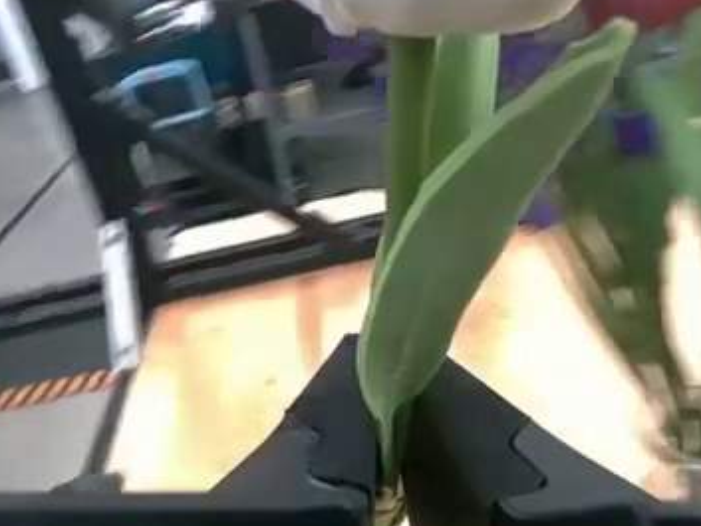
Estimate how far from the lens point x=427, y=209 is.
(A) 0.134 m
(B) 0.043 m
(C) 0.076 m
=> (C)
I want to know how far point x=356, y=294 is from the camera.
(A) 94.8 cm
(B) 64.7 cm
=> (B)
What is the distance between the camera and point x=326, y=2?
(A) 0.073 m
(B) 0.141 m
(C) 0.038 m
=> (A)
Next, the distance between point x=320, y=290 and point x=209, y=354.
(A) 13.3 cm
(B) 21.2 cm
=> (A)
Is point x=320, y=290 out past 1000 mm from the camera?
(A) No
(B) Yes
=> (A)
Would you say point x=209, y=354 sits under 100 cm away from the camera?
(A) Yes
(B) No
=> (A)
